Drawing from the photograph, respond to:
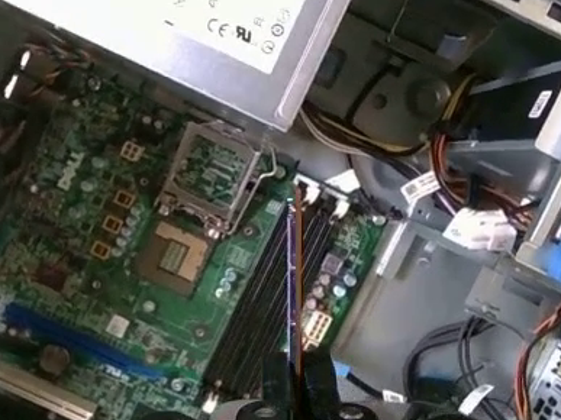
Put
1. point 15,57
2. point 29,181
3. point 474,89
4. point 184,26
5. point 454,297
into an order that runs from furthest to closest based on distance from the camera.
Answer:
point 454,297 > point 29,181 > point 474,89 > point 15,57 > point 184,26

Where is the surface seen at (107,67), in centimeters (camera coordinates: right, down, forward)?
(-11.3, -9.3, 36.6)

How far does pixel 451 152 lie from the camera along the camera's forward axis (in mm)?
334

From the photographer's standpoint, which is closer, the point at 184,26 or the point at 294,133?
the point at 184,26

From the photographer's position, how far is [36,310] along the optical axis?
370mm

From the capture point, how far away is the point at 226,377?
0.377m

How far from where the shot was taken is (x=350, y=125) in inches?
14.68

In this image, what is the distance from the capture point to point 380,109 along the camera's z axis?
1.254ft

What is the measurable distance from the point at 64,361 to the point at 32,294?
4.8 centimetres

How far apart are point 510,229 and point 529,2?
0.318 feet

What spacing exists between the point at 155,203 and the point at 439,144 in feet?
0.581

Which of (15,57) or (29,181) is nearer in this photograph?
(15,57)

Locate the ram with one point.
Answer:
(294, 280)

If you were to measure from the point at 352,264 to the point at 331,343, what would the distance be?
5.8 cm

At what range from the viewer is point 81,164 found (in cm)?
36.3

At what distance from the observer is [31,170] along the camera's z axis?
36.3 cm

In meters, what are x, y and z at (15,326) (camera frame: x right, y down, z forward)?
(-0.174, 0.076, 0.366)

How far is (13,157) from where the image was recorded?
0.293 metres
